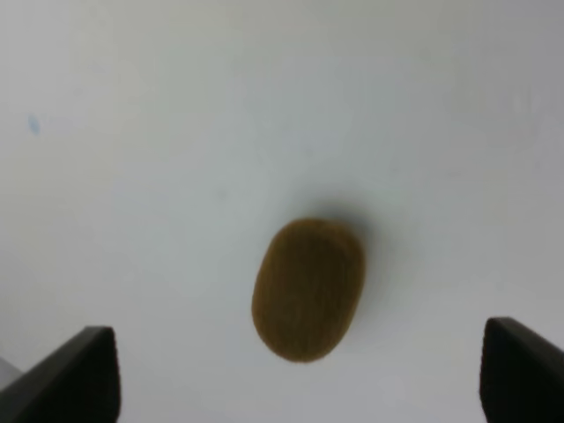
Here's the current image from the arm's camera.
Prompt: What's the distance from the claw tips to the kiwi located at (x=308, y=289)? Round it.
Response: Approx. 13 centimetres

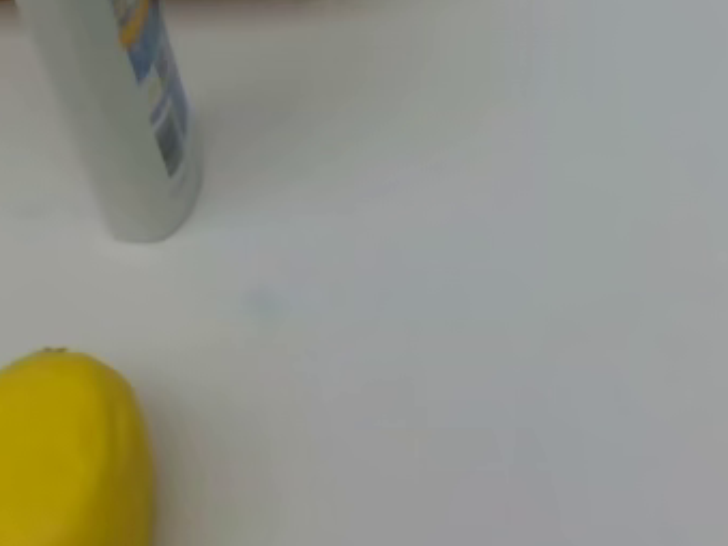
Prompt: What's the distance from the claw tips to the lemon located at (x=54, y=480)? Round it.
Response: Approx. 26 centimetres

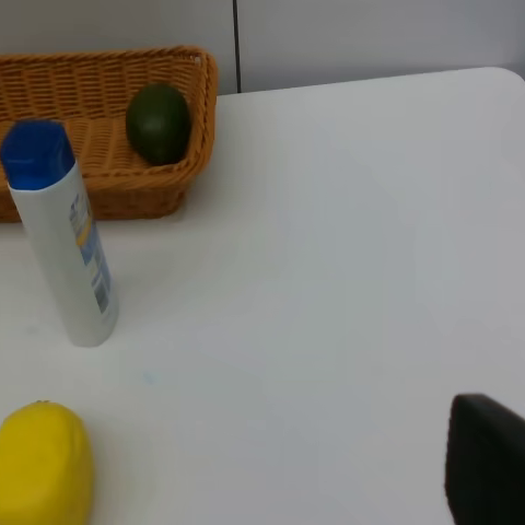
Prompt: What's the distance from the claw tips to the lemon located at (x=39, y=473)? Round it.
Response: Approx. 26 centimetres

